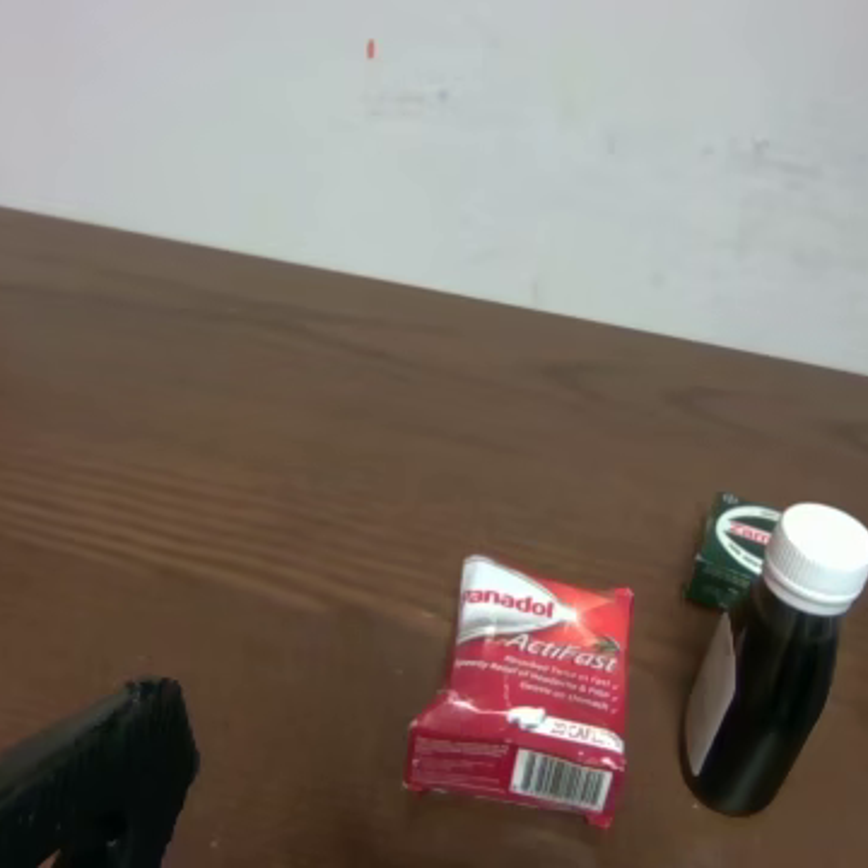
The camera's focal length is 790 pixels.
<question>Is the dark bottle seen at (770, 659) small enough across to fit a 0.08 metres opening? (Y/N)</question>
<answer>Y</answer>
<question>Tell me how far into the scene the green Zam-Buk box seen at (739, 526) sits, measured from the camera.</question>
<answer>Somewhere near 37.4 centimetres.</answer>
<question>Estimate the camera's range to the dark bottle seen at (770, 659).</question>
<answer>23.8 centimetres from the camera.</answer>
